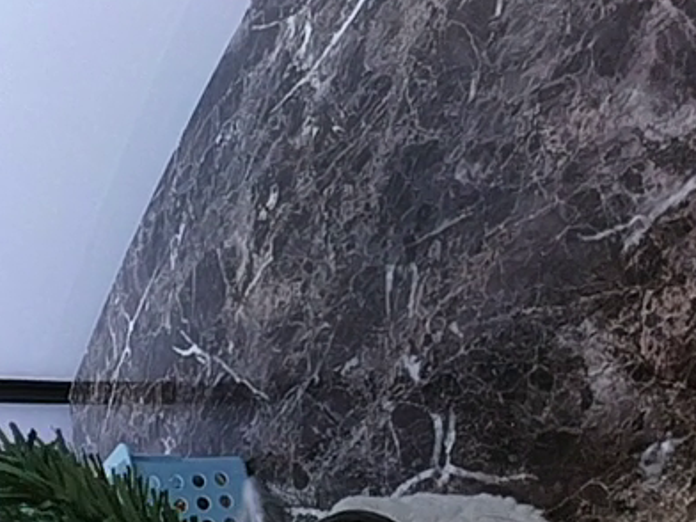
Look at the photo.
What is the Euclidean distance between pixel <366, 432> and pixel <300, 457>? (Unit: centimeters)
about 6.3 cm

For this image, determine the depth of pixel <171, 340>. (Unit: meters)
about 0.512 m

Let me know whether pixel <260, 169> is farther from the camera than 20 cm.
yes

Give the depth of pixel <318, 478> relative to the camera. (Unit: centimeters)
about 31.8 cm

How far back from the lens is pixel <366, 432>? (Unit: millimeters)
about 290 mm

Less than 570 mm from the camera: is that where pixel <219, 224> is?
yes

